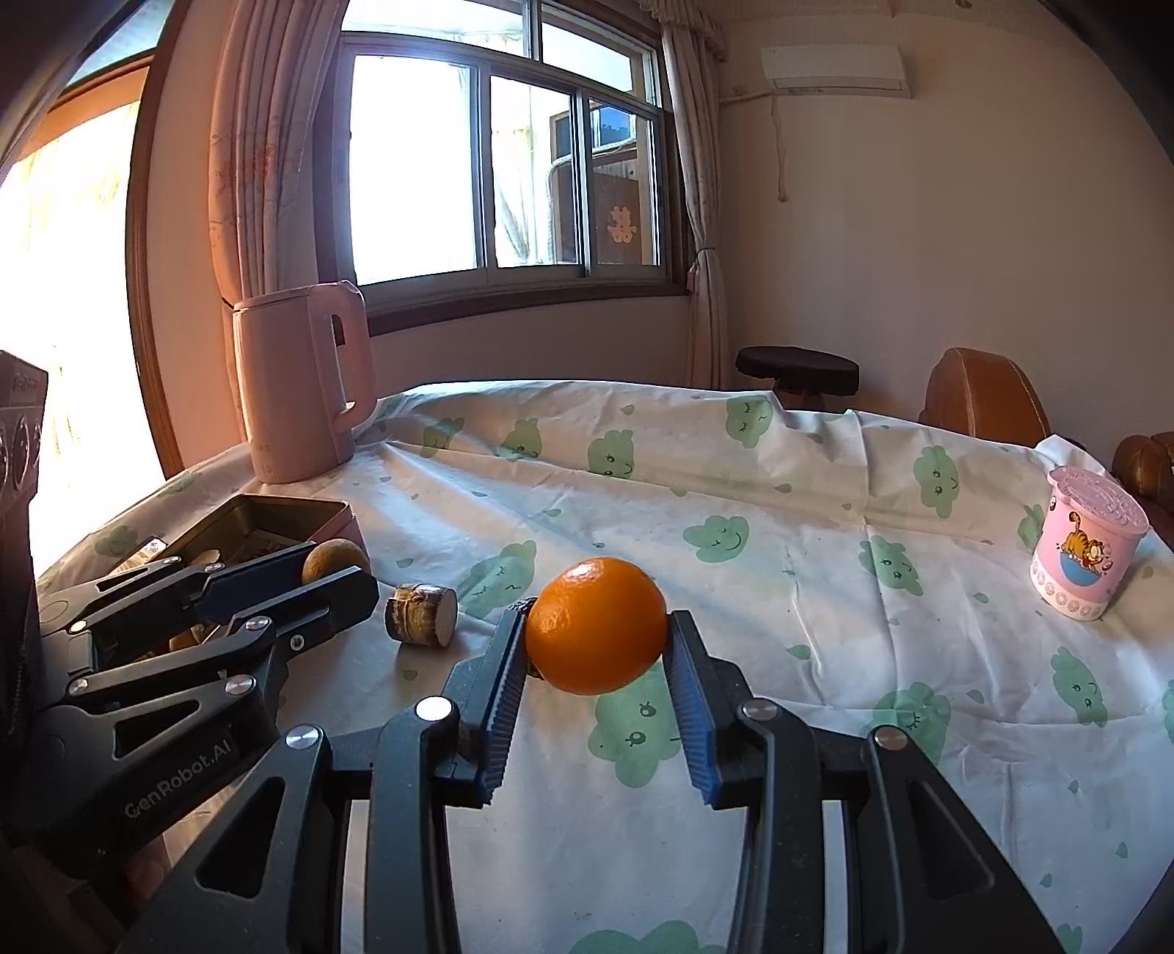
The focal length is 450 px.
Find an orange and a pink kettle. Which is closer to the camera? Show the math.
Orange: at (596, 627), depth ≈ 10.7 cm
Pink kettle: at (299, 419), depth ≈ 41.3 cm
Comparison: 10.7 < 41.3
Answer: orange
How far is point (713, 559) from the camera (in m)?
0.279
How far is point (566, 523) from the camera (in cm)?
32.5
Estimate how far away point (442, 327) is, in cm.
127.6
